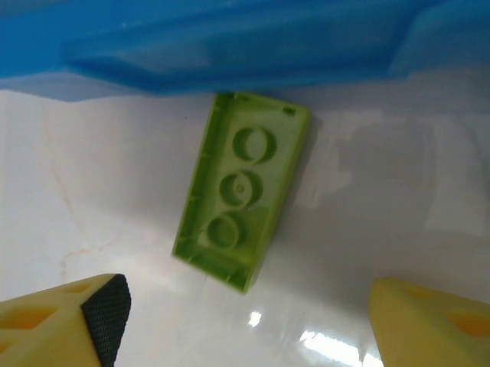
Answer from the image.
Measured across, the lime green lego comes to 1.3 inches.
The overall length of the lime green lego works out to 2.5 inches.
